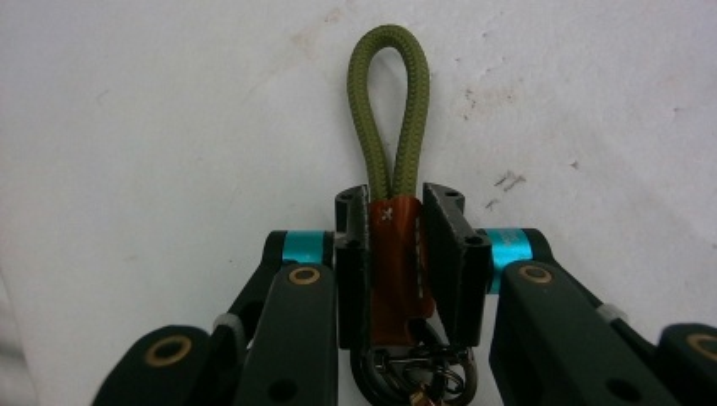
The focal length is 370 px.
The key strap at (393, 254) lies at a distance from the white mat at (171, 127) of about 10.7 centimeters.
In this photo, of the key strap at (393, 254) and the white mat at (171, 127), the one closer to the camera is the key strap.
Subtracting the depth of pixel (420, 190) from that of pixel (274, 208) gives 2.2 centimeters.
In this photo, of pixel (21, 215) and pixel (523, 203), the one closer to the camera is pixel (523, 203).
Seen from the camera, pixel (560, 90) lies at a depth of 12.6 centimeters.
